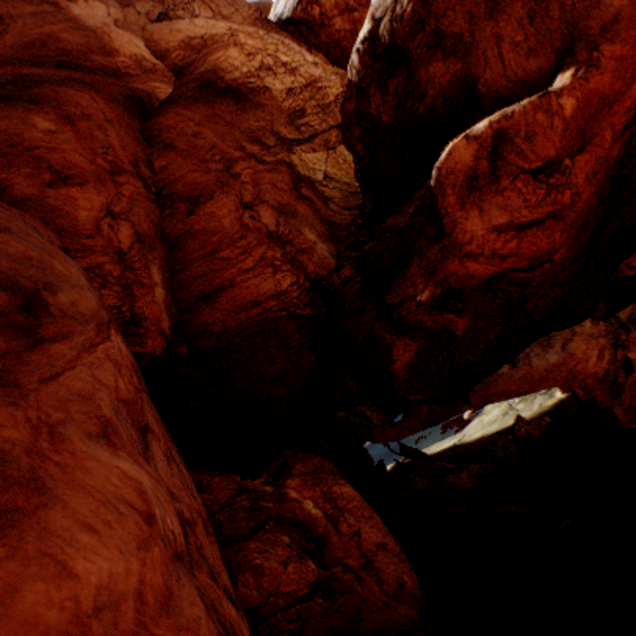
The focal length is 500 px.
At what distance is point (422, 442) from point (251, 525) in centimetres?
4051

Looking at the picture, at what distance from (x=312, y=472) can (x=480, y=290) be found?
7419mm

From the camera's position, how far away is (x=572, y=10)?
10.8 m

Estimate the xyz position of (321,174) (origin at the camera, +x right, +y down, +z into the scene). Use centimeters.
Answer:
(8, -590, 2079)

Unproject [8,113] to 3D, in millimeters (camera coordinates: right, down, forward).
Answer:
(-9612, -6319, 14903)

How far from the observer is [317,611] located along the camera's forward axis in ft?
40.6

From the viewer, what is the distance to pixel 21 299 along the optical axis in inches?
378

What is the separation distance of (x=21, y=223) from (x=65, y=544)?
365 inches

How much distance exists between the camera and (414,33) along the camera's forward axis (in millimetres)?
13741

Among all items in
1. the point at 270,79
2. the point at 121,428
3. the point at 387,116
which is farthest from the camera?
the point at 270,79

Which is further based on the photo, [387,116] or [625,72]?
[387,116]

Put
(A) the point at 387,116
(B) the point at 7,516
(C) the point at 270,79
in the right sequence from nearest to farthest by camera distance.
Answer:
1. (B) the point at 7,516
2. (A) the point at 387,116
3. (C) the point at 270,79

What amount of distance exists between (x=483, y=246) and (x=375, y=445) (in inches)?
1858

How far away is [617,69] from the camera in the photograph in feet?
35.3

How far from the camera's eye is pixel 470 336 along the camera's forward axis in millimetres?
14267

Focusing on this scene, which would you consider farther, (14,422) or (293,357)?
(293,357)

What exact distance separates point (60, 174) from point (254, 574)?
12844 millimetres

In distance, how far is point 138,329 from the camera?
1602 centimetres

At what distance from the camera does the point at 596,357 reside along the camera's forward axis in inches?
625

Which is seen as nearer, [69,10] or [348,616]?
[348,616]

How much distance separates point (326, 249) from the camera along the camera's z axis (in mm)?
19055

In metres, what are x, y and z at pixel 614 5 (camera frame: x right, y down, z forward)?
(5.70, -6.05, 10.20)

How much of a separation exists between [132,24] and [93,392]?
21105 mm
